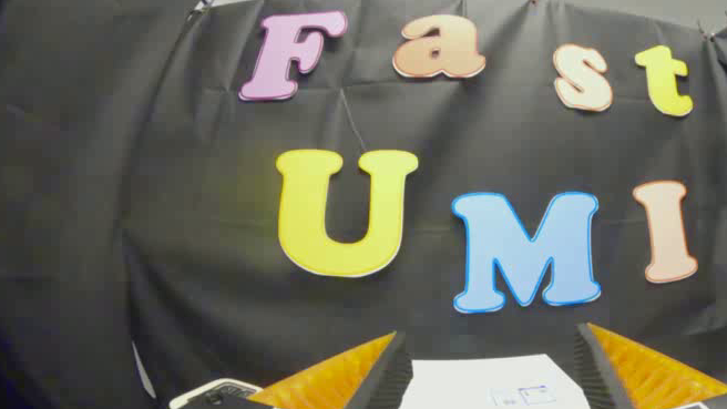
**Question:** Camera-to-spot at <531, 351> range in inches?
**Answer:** 27.4 inches

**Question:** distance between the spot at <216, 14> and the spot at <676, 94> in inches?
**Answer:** 63.4 inches

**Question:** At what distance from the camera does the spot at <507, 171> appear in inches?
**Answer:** 30.9 inches

